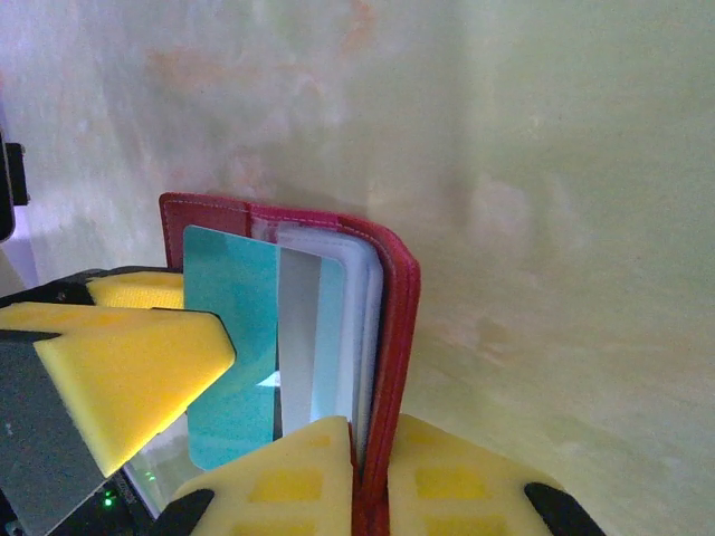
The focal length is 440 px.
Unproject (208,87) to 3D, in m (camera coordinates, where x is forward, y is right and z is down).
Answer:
(0.153, -0.054, -0.064)

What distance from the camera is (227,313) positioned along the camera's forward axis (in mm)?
129

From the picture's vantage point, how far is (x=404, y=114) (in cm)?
9.6

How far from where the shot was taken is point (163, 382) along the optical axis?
4.16 inches

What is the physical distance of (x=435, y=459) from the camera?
72 millimetres

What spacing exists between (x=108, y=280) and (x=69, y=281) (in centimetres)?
1.3

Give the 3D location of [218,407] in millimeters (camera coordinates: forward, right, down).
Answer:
(137, -45, 44)

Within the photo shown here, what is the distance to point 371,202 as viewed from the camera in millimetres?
108

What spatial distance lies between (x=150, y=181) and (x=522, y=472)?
0.672ft

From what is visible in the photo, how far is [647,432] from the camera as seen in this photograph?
73mm

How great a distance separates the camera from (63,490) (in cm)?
10.0

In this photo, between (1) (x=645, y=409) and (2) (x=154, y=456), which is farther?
(2) (x=154, y=456)

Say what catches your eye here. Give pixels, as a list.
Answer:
- clear pockets [360, 290]

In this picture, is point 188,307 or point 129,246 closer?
point 188,307

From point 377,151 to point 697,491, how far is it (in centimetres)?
8.8

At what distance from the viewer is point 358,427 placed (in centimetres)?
7.5

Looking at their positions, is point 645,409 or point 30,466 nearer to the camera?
point 645,409

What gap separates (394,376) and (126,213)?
22.6cm
